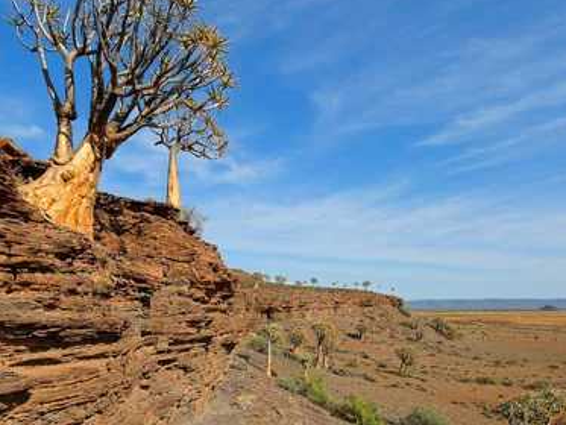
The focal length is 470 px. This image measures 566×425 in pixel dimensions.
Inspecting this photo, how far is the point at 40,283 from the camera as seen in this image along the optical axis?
7828 mm

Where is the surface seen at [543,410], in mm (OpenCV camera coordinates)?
(14386, 10889, 25478)

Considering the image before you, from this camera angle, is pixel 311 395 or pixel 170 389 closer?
pixel 170 389

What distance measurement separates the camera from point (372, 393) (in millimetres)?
32433

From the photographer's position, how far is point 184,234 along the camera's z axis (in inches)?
538

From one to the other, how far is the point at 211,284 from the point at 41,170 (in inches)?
233

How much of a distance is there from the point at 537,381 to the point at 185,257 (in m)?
45.0

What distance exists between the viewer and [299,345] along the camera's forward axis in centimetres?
4714

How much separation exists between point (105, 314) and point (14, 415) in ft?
7.15

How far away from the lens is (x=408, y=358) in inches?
1787

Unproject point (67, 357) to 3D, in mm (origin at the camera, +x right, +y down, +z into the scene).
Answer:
(-3630, 2442, 8241)

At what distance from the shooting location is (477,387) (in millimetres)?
42174

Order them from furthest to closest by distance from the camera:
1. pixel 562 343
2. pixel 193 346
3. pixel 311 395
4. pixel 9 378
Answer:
pixel 562 343 > pixel 311 395 > pixel 193 346 > pixel 9 378

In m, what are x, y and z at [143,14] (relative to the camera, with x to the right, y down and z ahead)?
(-3.58, -5.10, 12.10)

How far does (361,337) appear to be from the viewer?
61.3 metres

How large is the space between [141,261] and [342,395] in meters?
20.9

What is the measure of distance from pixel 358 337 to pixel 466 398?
2455cm

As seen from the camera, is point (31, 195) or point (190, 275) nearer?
point (31, 195)

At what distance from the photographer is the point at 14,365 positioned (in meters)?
7.34

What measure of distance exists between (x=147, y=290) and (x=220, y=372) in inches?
230

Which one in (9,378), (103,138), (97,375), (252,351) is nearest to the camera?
(9,378)

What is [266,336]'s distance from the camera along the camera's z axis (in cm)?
4247

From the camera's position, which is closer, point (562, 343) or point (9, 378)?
point (9, 378)
